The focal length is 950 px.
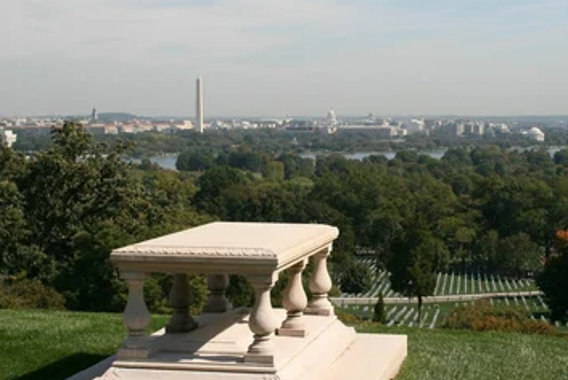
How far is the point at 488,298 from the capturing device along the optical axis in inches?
2707

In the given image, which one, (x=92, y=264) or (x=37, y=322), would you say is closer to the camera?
(x=37, y=322)

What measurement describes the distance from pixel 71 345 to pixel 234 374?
4.10m

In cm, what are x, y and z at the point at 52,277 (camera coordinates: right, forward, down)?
(-711, 2970, 270)

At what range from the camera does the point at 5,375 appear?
35.2ft

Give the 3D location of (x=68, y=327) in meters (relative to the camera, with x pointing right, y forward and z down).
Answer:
(-3.10, 13.87, 1.98)

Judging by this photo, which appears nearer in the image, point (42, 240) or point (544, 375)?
point (544, 375)

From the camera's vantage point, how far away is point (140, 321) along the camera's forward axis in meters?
9.59

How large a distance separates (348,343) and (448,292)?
6414 centimetres

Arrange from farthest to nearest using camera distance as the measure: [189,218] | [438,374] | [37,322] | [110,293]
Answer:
[189,218] → [110,293] → [37,322] → [438,374]

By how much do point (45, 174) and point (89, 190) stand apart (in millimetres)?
1458

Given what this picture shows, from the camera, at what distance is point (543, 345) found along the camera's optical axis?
13367 mm

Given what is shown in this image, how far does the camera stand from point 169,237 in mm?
10428

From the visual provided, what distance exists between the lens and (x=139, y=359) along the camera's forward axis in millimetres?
9462

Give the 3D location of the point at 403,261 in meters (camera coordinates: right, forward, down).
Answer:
(6.78, 53.57, 4.08)

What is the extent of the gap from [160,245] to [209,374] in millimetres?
1372

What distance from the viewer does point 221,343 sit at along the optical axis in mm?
9933

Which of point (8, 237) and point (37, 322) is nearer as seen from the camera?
point (37, 322)

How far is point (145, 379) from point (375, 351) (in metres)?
3.19

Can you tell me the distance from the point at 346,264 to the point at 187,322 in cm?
6019

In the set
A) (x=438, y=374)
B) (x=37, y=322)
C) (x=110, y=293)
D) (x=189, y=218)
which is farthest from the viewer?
(x=189, y=218)

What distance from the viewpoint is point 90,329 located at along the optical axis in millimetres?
13876

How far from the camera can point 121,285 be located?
1063 inches
